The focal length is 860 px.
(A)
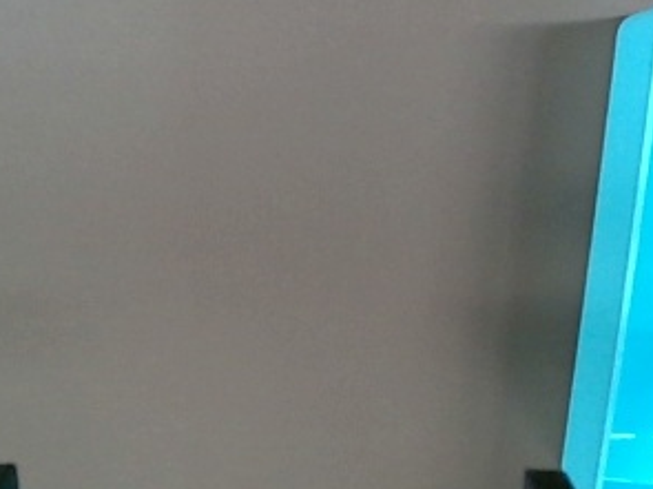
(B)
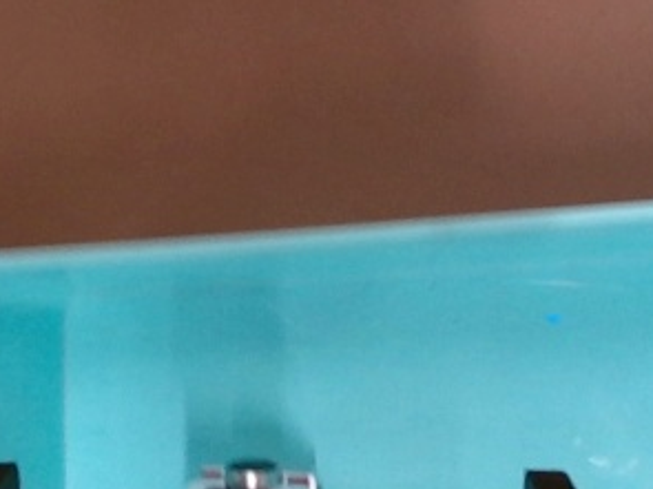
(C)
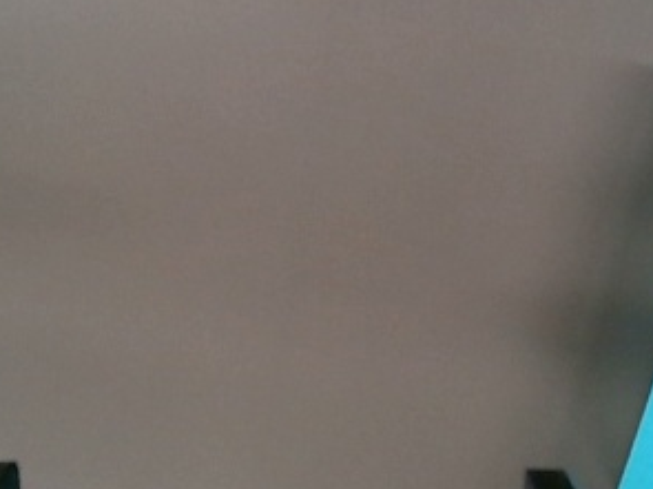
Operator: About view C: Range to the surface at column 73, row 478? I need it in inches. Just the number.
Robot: 25.0
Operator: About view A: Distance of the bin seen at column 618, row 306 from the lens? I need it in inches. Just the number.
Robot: 17.7
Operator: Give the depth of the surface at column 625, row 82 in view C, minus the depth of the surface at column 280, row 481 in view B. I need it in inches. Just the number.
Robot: 6.1
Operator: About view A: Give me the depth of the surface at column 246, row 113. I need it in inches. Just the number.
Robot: 20.4
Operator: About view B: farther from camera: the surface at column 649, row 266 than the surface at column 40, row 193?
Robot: no
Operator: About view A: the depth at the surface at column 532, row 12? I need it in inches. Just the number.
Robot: 19.6
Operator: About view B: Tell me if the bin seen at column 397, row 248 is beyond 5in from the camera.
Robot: yes
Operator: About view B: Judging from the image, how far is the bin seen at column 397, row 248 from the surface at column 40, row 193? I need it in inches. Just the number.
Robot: 8.2
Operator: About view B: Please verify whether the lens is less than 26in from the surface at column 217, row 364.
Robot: yes
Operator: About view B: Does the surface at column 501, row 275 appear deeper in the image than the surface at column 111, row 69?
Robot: no
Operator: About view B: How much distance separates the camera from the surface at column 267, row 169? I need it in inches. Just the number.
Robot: 15.2
